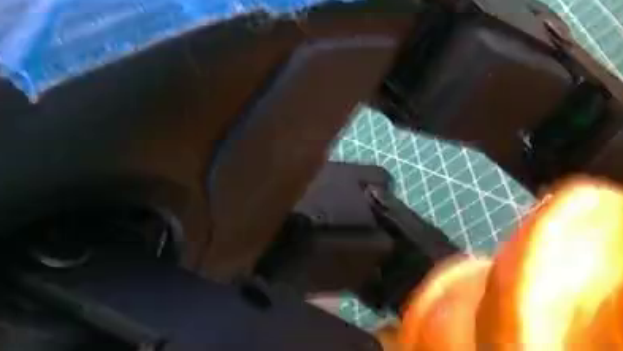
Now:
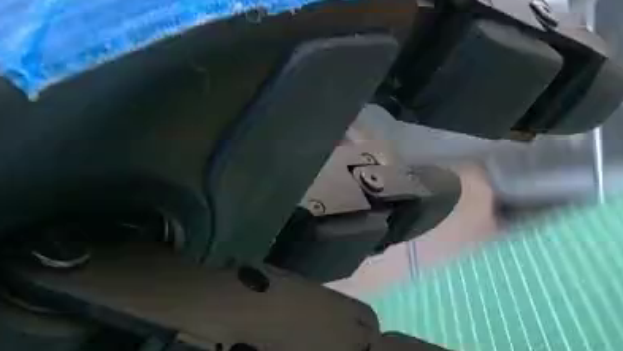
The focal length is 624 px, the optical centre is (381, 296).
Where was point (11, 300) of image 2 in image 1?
on the gripper
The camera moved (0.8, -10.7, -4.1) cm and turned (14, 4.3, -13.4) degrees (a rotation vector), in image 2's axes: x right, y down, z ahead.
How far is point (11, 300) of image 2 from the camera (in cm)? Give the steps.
Same point in image 1: it moves with the camera, so can't triangulate
Depth by eye ≈ 5.7 cm
